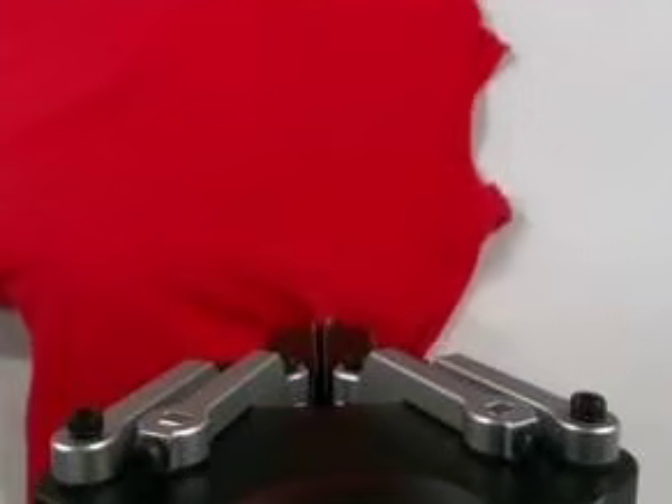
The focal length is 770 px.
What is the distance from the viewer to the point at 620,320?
1.054ft

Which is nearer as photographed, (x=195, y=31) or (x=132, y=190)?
(x=132, y=190)

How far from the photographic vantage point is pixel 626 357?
12.04 inches

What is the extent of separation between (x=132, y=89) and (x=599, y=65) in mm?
297

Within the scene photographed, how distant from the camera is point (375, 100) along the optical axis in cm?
44.7

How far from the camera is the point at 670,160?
0.408m

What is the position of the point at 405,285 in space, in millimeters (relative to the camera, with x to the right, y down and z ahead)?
(29, 14, 323)

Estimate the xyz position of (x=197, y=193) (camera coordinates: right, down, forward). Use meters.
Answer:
(-0.068, -0.029, 0.379)

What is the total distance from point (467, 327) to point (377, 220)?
71 millimetres

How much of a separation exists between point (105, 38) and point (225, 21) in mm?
83

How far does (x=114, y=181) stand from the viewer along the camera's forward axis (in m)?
0.387

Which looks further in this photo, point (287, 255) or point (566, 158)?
point (566, 158)

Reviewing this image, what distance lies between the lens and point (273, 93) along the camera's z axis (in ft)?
1.496

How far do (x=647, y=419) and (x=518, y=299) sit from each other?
0.074 meters

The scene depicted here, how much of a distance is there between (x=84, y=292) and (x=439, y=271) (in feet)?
0.484

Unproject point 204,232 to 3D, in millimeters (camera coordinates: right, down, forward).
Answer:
(-60, -9, 349)

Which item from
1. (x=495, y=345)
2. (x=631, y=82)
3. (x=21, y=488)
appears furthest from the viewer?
(x=631, y=82)

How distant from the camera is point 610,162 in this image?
0.408 m

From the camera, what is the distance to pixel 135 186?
0.385 meters

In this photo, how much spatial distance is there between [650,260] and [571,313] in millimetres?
55

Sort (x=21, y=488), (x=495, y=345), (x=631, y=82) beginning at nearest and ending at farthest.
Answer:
(x=21, y=488)
(x=495, y=345)
(x=631, y=82)

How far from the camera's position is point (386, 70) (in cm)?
47.6

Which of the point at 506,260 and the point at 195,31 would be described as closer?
the point at 506,260
